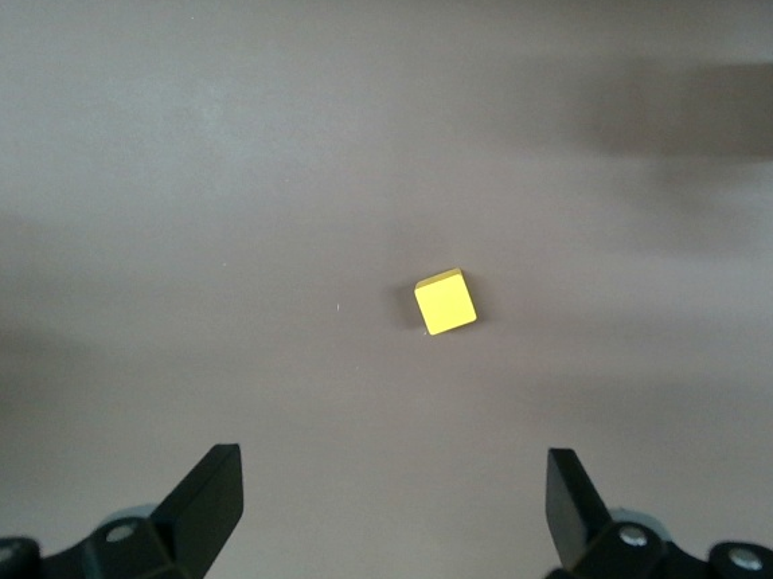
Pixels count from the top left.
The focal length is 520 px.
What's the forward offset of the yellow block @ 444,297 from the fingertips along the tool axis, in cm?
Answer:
34.6 cm.
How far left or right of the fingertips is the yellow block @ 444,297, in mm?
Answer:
Right: 24 mm.
